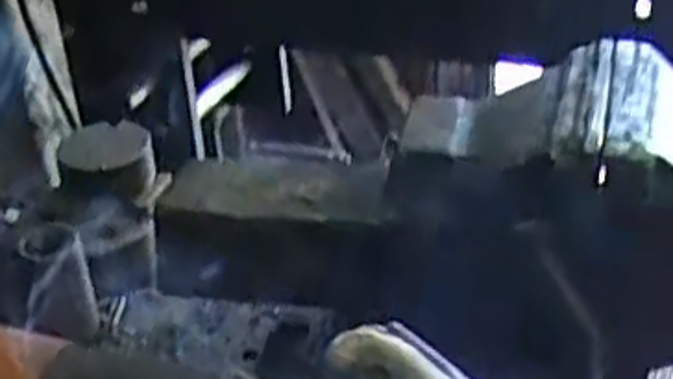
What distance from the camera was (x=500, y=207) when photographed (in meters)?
0.59

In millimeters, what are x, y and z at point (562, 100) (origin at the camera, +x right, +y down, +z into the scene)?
(118, -46, 570)

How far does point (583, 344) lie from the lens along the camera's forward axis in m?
0.63

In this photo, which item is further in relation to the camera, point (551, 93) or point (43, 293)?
point (43, 293)

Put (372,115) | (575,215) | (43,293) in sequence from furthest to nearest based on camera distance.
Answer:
1. (372,115)
2. (43,293)
3. (575,215)

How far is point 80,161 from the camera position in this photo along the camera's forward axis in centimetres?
79.8

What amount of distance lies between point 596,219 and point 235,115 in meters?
1.34

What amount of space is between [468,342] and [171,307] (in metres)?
0.23

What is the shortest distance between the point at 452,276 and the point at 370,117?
1.36 metres

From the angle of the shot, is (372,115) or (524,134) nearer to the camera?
(524,134)

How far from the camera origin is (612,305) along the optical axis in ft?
1.99

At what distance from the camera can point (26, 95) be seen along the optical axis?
1.64 metres

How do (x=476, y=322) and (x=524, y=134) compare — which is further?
(x=476, y=322)

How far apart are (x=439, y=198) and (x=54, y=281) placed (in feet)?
1.03

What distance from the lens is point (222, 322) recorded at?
29.89 inches

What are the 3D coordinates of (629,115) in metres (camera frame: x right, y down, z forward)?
(0.149, -0.037, 0.554)

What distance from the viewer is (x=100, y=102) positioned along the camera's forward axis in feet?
5.23

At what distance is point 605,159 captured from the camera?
0.54m

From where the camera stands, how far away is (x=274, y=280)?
68.5cm

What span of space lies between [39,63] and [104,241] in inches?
32.86

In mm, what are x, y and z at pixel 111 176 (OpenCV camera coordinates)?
(-166, -9, 807)

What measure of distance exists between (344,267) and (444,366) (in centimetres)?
28.8

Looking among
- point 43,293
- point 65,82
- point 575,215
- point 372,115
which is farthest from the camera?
point 372,115
